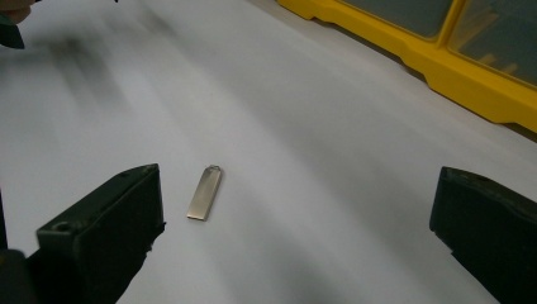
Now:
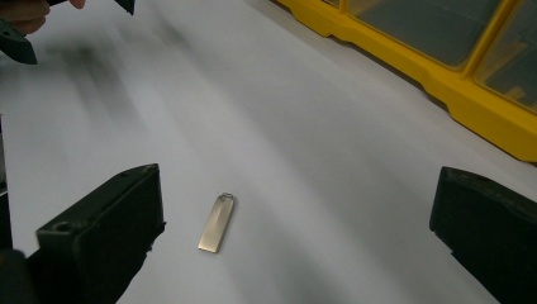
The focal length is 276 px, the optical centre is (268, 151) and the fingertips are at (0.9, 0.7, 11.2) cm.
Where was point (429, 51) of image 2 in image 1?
[406, 24]
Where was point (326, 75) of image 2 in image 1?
[309, 54]
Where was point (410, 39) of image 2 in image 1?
[388, 15]
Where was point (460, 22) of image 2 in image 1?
out of view
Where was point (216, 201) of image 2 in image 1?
[203, 173]
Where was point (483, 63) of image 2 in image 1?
[455, 32]
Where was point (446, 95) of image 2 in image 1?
[423, 66]
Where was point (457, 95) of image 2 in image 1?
[434, 64]
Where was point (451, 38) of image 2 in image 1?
[424, 10]
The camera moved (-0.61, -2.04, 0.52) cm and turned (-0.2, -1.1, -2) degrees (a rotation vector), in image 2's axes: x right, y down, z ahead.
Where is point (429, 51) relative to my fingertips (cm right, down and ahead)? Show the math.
In image 1: (406, 24)
Lens distortion: small
Without the rotation = (406, 24) rotated by (0.2, 1.1, 2) degrees = (417, 27)
Parallax in y = 27 - 51 = -24 px
Pixels from centre = 27 - 151 = -124 px
Depth = (focal length * move down - pixels from centre * move ahead) / parallax = (276 * (-2.04) - (-124) * 0.52) / (-24) = (-563.04 - (-64.48)) / (-24) = -498.56 / (-24) = 20.8 cm
Right of the camera ≈ 12.3 cm
Down from the camera ≈ -7.7 cm
From the fingertips = (right, down, depth) - fingertips = (12.3, -7.7, 20.8) - (0.9, 0.7, 11.2) = (11.4, -8.4, 9.6) cm
Between the fingers? no
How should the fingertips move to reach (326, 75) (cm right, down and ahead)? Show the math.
In image 1: (309, 54)
Lens distortion: small
Without the rotation = (309, 54) rotated by (0.2, 1.1, 2) degrees = (318, 54)
Parallax in y = 54 - 75 = -21 px
Pixels from centre = 54 - 151 = -97 px
Depth = (focal length * move down - pixels from centre * move ahead) / parallax = (276 * (-2.04) - (-97) * 0.52) / (-21) = (-563.04 - (-50.44)) / (-21) = -512.6 / (-21) = 24.4 cm
Right of the camera = (x - centre x) * depth / focal length = (326 - 268) * 24.4 / 276 = 5.1 cm
Down from the camera = (y - centre y) * depth / focal length = (75 - 151) * 24.4 / 276 = -6.7 cm
From the fingertips = (right, down, depth) - fingertips = (5.1, -6.7, 24.4) - (0.9, 0.7, 11.2) = (4.2, -7.4, 13.2) cm
Between the fingers? no
